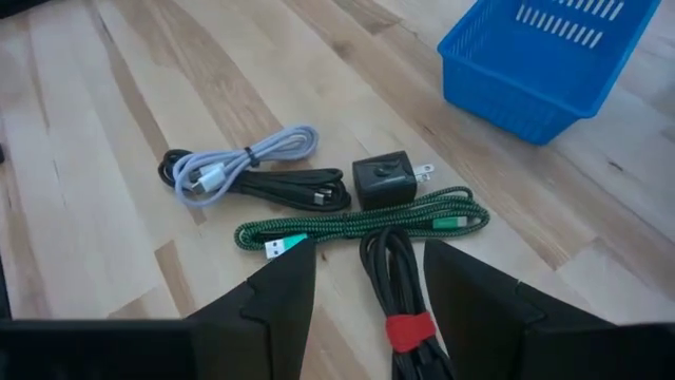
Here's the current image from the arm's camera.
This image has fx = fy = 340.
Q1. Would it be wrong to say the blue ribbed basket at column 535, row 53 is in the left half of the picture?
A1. yes

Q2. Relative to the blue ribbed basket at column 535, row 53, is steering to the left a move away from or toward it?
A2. away from

